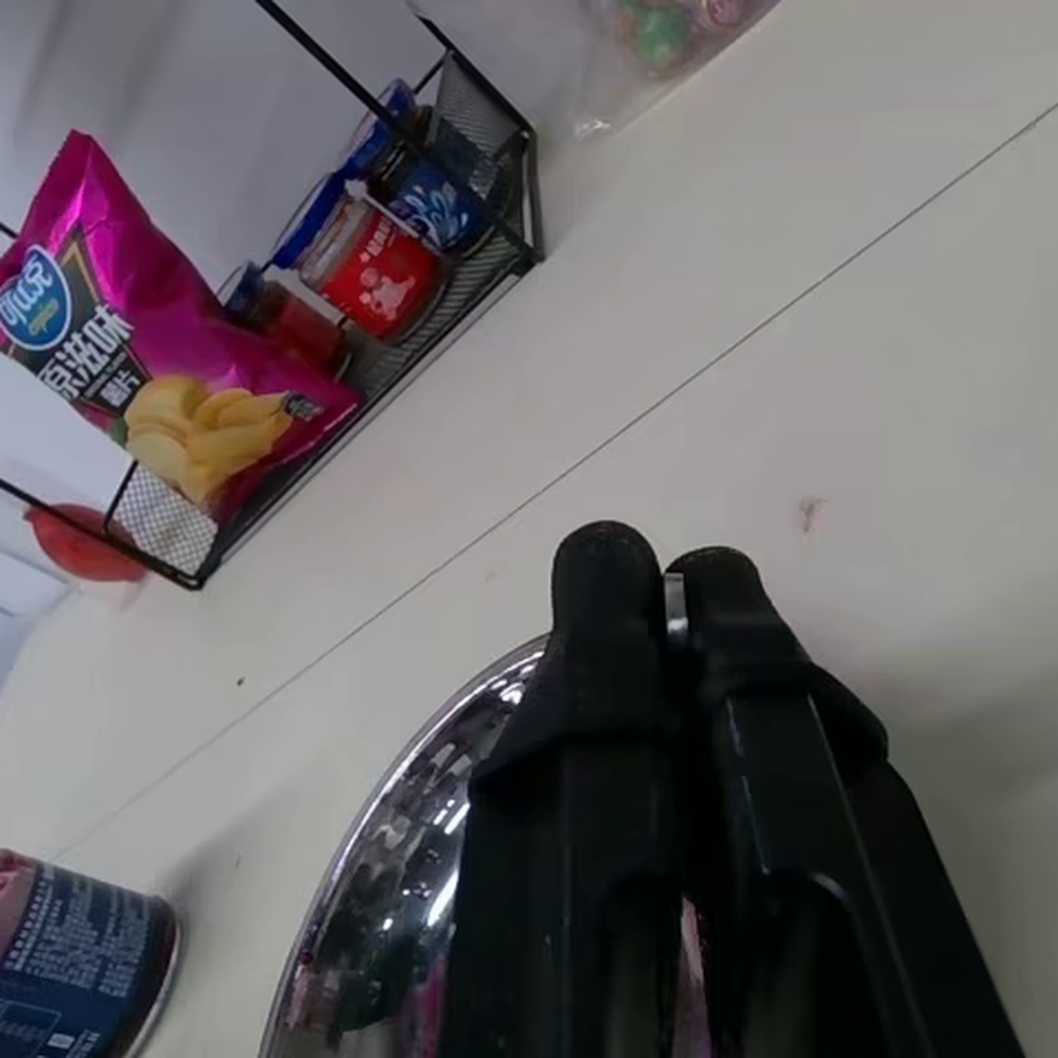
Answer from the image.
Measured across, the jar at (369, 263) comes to 62mm.
